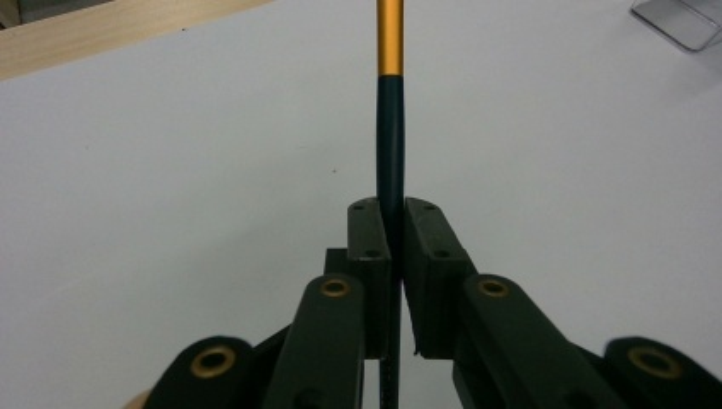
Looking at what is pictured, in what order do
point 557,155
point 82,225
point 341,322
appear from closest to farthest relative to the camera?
point 341,322
point 82,225
point 557,155

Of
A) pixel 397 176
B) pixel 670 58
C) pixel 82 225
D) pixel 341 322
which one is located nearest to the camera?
pixel 341 322

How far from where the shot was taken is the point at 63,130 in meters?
0.213

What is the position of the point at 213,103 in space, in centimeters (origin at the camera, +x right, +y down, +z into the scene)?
(-8.9, -6.2, 22.4)

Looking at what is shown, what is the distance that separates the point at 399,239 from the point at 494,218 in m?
0.112

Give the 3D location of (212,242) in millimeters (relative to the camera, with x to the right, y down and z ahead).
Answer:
(-73, 19, 181)

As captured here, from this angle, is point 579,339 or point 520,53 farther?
point 520,53

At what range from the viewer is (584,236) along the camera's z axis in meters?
0.183

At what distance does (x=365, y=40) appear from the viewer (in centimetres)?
25.1

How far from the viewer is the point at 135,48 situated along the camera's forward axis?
0.247 meters

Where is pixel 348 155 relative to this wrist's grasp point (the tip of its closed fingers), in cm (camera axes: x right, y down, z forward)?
(-1.7, -3.4, 9.2)

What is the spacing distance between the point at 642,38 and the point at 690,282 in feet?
0.571

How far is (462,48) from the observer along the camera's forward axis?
24.7 centimetres

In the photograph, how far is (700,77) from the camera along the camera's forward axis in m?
0.234

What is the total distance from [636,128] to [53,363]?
318mm

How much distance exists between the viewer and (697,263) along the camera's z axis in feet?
0.580

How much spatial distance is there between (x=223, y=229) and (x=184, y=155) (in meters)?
0.054

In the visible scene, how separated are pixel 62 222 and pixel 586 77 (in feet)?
1.026

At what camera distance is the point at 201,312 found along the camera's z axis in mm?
165

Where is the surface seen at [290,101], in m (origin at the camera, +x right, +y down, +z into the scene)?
(-0.043, -0.063, 0.224)

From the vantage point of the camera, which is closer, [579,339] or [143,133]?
[579,339]

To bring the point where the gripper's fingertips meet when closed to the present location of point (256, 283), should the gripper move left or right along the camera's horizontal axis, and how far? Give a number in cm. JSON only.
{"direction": "left", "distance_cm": 5.8}

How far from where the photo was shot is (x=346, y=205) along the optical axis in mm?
191

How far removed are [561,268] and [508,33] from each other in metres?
0.169

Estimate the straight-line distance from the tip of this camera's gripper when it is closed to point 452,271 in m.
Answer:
0.044

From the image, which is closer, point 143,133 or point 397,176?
point 397,176

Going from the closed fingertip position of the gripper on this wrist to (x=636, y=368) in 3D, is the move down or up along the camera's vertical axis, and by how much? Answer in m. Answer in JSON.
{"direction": "down", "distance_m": 0.017}
